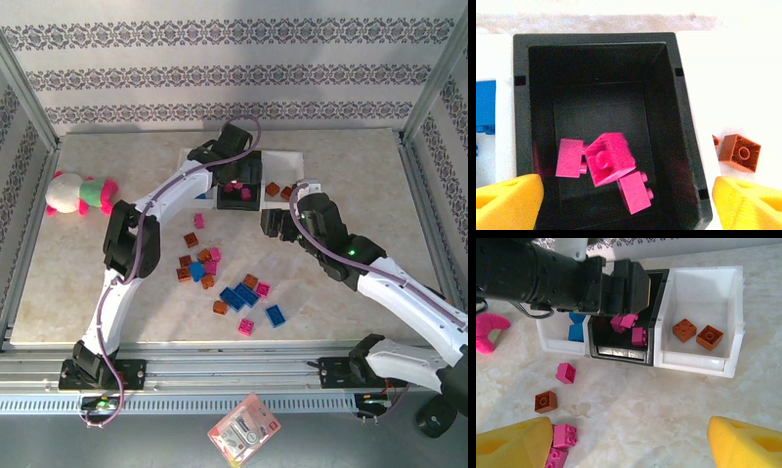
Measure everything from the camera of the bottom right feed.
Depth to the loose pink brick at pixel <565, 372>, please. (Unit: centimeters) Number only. 35.1
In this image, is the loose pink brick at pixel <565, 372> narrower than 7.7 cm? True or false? true
